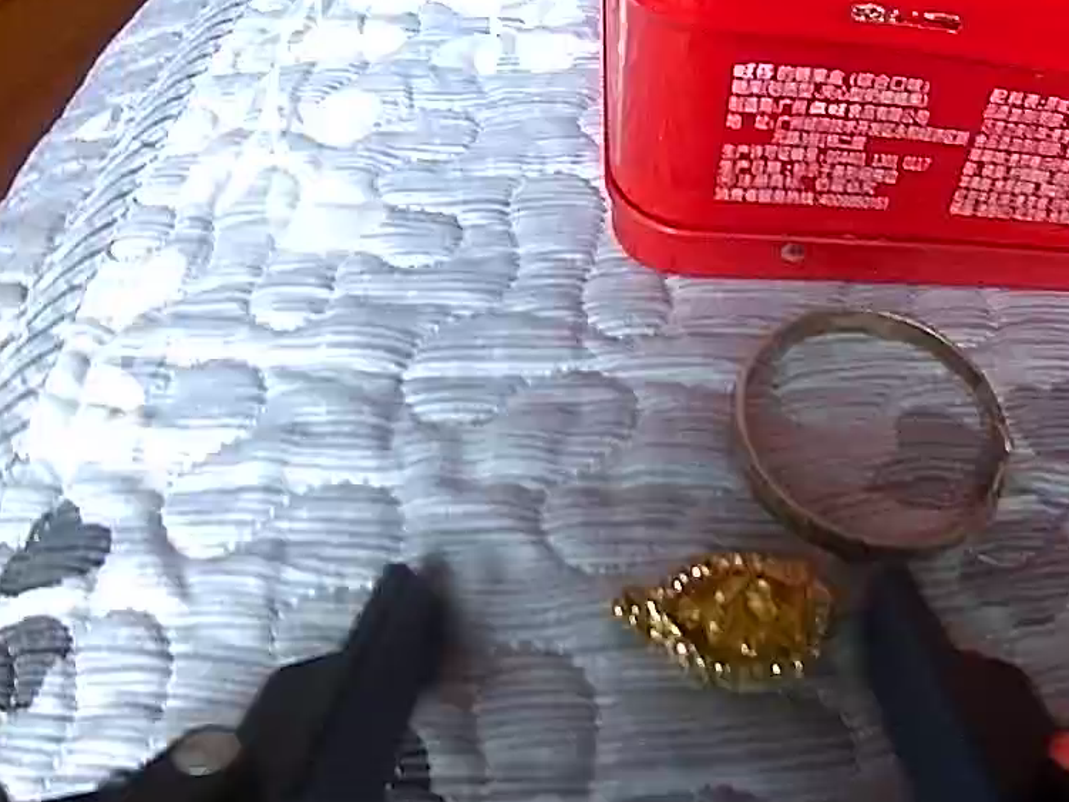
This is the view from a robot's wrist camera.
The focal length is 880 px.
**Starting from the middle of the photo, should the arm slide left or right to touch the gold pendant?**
right

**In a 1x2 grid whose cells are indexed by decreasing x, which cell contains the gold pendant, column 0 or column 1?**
column 0

